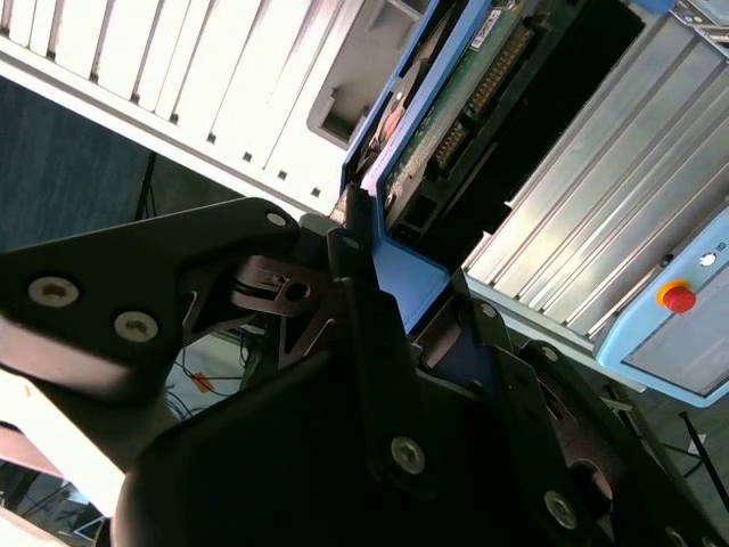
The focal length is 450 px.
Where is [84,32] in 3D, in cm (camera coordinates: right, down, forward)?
(-25.5, -21.8, 40.9)

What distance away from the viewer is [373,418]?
0.227 feet

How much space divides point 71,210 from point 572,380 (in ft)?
5.254

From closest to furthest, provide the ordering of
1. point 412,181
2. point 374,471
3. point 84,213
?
point 374,471
point 412,181
point 84,213

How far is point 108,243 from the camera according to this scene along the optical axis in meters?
0.080

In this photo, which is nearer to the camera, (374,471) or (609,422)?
(374,471)

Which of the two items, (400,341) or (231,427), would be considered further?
(400,341)

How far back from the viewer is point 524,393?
93mm

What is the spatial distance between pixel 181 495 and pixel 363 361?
0.116ft

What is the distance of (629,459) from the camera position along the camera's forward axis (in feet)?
0.314

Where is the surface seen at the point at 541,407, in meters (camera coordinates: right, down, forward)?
(0.036, 0.028, 0.092)

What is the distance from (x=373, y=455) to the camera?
6.4 cm

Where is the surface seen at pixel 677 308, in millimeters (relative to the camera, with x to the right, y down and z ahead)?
(344, 41, 489)

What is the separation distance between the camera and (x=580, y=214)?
19.67 inches

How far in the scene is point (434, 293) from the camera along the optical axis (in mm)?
136

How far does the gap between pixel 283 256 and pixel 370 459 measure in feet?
0.184

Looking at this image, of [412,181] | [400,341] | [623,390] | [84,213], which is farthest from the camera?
[623,390]

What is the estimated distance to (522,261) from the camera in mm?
530

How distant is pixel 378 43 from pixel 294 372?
396 millimetres

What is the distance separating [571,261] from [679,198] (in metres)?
0.128

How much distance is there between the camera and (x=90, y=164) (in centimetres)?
130.7

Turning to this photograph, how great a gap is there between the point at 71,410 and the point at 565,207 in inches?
20.25

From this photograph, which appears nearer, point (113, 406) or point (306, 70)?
point (113, 406)
